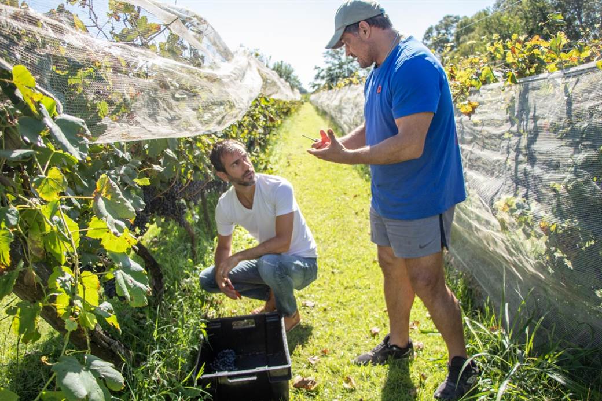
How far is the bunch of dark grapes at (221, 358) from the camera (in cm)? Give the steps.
Edges: (210, 364), (235, 363)
Actual size ≈ 15.9 cm
Apparent size = √((235 − 210)² + (364 − 363)²) = 25 px
Focal length ≈ 460 px
Distance from the camera = focal length × actual size / apparent size = 460 × 15.9 / 25 = 292.6 cm
